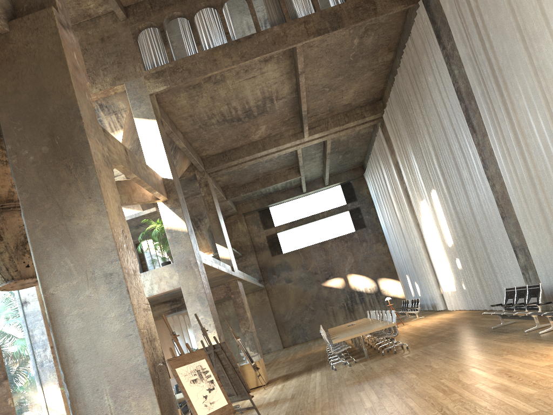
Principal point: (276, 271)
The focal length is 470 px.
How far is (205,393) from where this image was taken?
235 inches

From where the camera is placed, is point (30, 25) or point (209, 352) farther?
point (209, 352)

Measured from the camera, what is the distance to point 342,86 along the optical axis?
17.8 m

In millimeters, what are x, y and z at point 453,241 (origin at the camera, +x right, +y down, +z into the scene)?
(5947, -1023, 15959)

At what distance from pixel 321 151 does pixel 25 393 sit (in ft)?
129

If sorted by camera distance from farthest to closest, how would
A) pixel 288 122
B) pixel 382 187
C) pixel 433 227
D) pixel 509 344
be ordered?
pixel 382 187 → pixel 288 122 → pixel 433 227 → pixel 509 344

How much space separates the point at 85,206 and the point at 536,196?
8754mm

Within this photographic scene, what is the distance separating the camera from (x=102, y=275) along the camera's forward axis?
5.98m

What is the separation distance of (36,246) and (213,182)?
17.3 m

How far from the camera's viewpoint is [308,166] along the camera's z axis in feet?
86.4

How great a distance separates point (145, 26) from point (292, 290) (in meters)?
18.3

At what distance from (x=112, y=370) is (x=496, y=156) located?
9694mm

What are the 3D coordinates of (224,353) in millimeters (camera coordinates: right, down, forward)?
(-854, 1342, 7777)

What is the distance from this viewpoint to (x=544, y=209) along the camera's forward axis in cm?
982

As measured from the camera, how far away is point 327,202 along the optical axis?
57.8 meters

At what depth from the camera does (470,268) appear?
15.2 meters

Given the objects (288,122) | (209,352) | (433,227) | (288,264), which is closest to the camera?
(209,352)

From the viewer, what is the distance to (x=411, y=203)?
20.7 metres

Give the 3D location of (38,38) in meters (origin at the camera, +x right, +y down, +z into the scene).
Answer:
(-3.17, -3.11, 6.33)

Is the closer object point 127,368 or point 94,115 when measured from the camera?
point 127,368

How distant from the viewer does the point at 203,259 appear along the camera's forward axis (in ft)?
45.8

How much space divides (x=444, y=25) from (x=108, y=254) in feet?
35.1

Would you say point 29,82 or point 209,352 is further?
point 209,352
